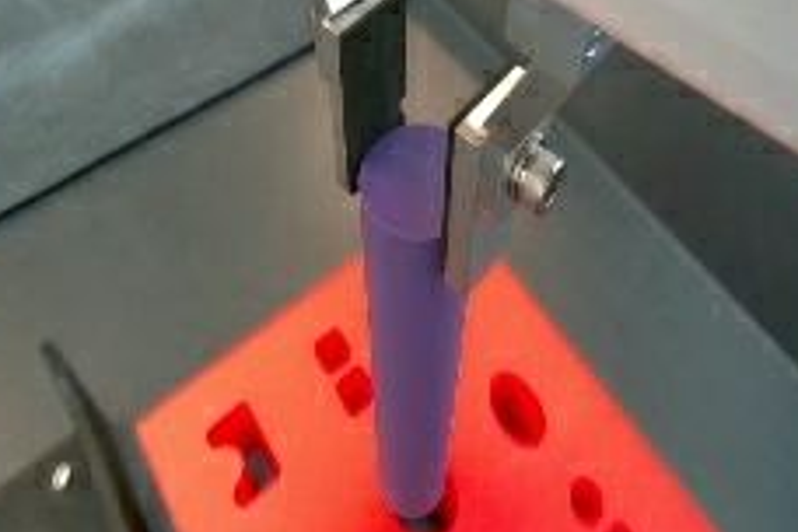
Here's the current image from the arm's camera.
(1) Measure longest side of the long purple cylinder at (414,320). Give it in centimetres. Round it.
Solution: Estimated 15 centimeters.
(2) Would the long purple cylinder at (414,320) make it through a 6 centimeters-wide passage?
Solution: Yes
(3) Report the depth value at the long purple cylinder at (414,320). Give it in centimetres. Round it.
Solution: 16 centimeters or so.
